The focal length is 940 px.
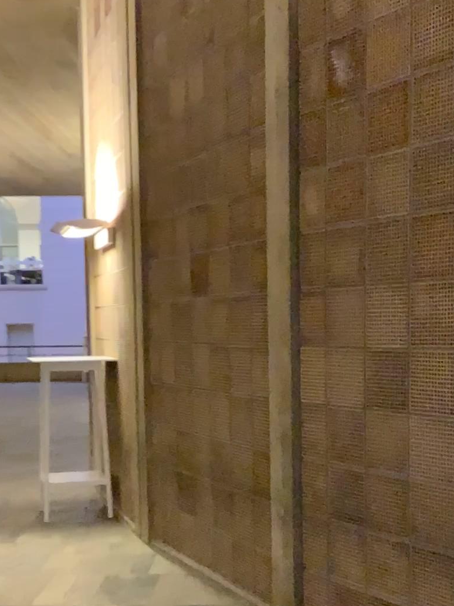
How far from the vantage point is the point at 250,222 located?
456 cm

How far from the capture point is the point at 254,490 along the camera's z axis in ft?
14.9

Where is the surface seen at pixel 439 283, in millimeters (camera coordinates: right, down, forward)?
(777, -68, 3448)

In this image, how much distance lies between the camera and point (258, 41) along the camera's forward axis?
4538 mm

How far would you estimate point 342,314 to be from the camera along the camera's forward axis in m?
3.92

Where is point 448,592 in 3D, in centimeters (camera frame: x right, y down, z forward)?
(82, 107, 339)

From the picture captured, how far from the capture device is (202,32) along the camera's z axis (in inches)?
188

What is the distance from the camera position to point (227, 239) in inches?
186

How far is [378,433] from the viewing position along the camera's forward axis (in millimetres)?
3726

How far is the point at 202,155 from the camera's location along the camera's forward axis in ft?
16.1

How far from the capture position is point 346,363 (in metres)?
3.89
